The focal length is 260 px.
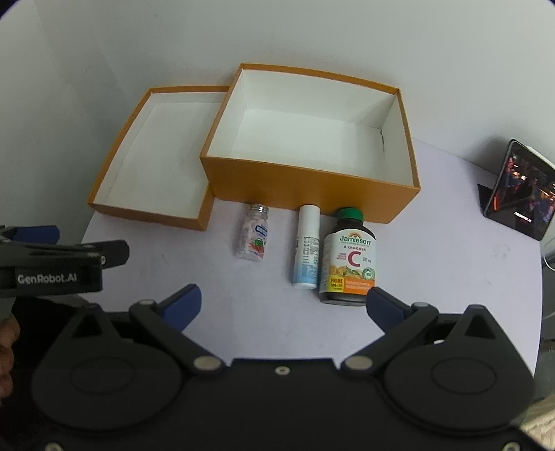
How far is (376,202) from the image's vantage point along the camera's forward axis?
0.356 meters

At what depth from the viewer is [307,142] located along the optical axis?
1.555 feet

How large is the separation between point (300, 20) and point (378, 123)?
26.1 cm

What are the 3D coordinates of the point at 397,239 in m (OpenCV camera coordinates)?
(0.195, 0.026, 0.405)

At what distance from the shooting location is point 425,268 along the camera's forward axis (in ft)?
1.265

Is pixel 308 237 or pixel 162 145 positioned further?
pixel 162 145

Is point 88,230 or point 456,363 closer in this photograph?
point 456,363

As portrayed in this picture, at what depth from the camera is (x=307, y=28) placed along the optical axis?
0.347 m

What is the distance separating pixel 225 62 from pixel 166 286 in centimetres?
43.8

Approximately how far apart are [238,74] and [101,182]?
322 mm

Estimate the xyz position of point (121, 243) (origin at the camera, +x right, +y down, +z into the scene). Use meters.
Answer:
(-0.117, 0.014, 0.163)

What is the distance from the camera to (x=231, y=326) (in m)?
0.343

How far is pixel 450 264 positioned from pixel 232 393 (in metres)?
0.467

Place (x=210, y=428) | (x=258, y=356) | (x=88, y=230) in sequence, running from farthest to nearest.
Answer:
(x=88, y=230), (x=258, y=356), (x=210, y=428)

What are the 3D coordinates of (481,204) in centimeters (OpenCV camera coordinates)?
(44.0, -4.4, 44.0)

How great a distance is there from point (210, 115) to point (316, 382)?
54.3cm

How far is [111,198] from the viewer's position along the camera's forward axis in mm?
414

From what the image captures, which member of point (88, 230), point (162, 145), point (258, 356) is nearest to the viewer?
point (258, 356)

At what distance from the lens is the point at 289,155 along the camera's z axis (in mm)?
460

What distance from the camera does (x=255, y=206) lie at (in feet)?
1.282

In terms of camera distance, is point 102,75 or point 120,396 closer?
point 120,396

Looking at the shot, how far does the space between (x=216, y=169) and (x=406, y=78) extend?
0.376 metres

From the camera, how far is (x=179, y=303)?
100 millimetres
